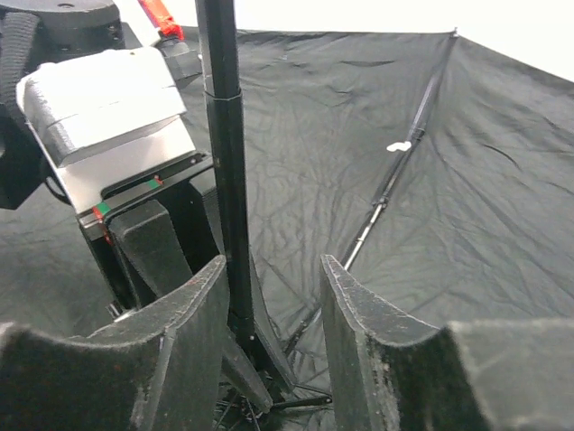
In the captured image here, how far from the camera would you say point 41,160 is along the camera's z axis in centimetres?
20.8

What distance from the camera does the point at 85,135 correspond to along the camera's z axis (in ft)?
0.354

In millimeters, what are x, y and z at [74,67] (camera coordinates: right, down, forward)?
(-64, -45, 107)

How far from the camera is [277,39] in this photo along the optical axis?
2.133ft

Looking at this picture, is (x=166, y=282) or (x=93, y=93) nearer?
(x=93, y=93)

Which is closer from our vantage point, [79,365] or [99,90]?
[79,365]

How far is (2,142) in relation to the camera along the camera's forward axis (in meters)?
0.191

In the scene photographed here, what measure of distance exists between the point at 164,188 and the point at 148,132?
27 millimetres

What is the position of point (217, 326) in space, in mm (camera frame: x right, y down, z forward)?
(-21, 33, 106)

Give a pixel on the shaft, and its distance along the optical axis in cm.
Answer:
(223, 134), 9.5 cm

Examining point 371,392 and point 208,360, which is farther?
point 208,360

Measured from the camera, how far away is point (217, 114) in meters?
0.092

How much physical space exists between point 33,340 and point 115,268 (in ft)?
0.458

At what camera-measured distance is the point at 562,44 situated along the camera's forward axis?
0.458 m

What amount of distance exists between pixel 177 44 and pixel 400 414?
12.6 centimetres

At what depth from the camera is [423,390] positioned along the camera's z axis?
1.39 inches

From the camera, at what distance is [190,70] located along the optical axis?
0.124 m

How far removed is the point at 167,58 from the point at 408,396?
120 mm
